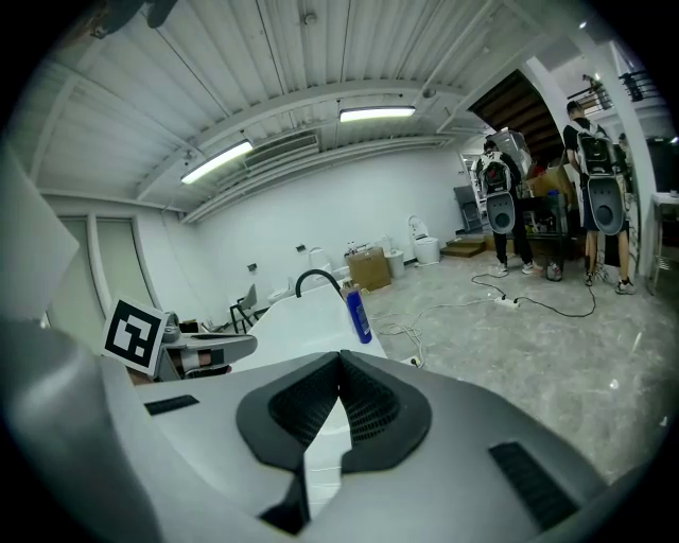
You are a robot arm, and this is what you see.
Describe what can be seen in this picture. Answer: A fisheye view past a grey and black gripper shows a white-walled room with a blue bottle on a white surface, a cardboard box, toilets along the far wall, and people wearing backpacks on the right.
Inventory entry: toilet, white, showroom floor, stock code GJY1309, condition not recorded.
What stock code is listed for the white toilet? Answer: GJY1309
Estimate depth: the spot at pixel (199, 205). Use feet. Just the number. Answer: 9.0
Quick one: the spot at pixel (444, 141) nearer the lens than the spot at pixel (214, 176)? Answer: nope
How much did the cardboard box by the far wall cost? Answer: I can't tell the price of the box from the photo.
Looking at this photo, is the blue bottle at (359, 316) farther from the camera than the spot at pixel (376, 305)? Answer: nope
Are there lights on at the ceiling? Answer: Yes, the ceiling lights are on.
